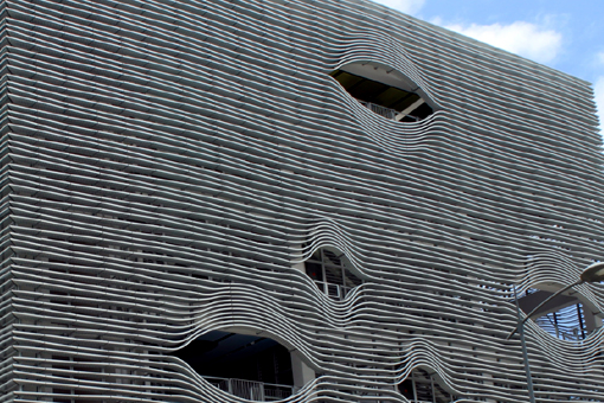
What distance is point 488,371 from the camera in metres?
32.2

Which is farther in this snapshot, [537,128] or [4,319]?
[537,128]

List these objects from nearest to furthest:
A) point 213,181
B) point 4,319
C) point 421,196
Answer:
point 4,319 → point 213,181 → point 421,196

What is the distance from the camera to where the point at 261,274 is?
90.2ft

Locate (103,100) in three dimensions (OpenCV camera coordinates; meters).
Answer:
(-5.27, -2.69, 26.59)

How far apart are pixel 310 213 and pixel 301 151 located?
2.05m

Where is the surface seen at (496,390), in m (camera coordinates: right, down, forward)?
(6.16, 6.01, 32.17)

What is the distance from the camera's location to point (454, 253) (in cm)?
3352

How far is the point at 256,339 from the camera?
2993 centimetres

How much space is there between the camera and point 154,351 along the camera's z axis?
24449 mm

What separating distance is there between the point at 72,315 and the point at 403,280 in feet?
38.6

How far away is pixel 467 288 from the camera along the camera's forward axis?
33220 mm

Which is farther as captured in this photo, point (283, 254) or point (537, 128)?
point (537, 128)

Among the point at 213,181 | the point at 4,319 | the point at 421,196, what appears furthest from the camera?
the point at 421,196

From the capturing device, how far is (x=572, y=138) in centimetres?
4068

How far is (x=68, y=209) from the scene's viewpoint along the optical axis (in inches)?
965

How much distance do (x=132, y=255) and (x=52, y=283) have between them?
2.59 meters

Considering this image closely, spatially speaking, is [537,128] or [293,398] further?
[537,128]

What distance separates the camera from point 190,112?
93.0ft

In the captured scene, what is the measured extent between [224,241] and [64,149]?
498 centimetres

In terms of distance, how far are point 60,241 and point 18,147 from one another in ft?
8.28

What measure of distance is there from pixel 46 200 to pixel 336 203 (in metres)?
9.81

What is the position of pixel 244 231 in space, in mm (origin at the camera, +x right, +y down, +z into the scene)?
(-1596, 835, 27775)
